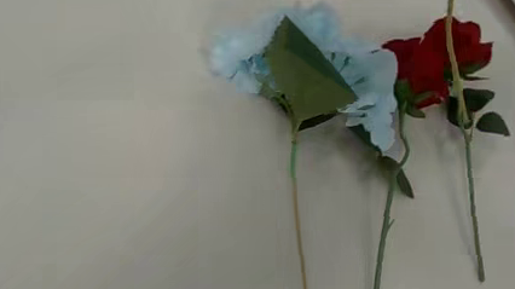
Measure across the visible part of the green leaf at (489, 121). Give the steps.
Physical size ≈ 3.4 cm
Opposite edges: (479, 120), (506, 125)
Size in the image = √((506 − 479)² + (125 − 120)²) = 27 px
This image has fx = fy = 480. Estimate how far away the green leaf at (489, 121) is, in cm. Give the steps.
Depth = focal length × physical size / size in the image = 480 × 3.4 / 27 = 60.4 cm
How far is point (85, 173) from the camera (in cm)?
36.0
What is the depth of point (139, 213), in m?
0.372
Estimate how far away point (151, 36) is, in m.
0.419
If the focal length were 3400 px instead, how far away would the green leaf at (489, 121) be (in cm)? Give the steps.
Depth = focal length × physical size / size in the image = 3400 × 3.4 / 27 = 428.1 cm
